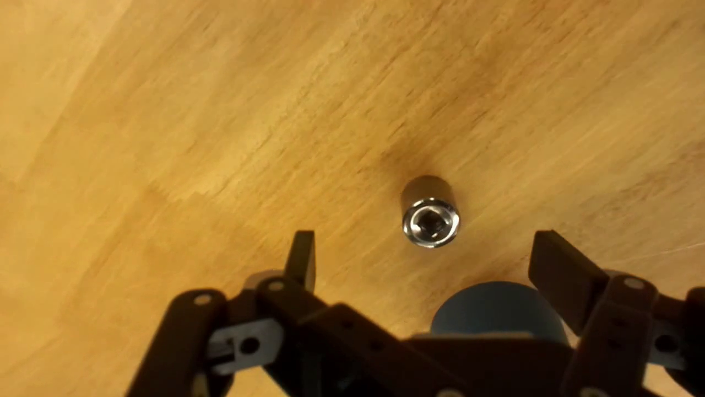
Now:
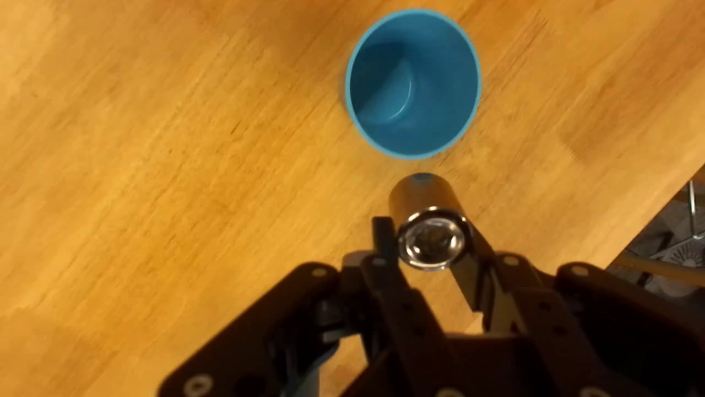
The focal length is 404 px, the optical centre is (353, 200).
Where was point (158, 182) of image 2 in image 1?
[396, 32]
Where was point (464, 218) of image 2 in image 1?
moved
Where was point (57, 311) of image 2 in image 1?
[235, 205]
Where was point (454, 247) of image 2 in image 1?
moved
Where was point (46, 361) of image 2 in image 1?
[217, 265]
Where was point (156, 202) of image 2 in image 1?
[387, 65]
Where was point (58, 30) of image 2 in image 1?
out of view
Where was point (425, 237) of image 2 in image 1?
moved
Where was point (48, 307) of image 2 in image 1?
[226, 199]
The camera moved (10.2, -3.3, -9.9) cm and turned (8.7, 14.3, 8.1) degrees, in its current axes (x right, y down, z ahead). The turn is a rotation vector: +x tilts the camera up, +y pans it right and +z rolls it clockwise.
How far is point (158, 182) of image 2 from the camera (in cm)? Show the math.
In image 1: (396, 32)
Lens distortion: small
With the camera's turn undone = (396, 32) rotated by (-8.7, -14.3, -8.1) degrees = (276, 102)
Shift in x = 276 - 158 = 118 px
Pixels from centre = 276 - 353 = -77 px
Depth = (focal length * move right - pixels from centre * move ahead) / shift = (404 * 10.2 - (-77) * (-9.9)) / 118 = (4120.8 - 762.3) / 118 = 3358.5 / 118 = 28.5 cm
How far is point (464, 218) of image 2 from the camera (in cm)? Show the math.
In image 1: it moved, so can't triangulate
Estimated depth ≈ 15.0 cm
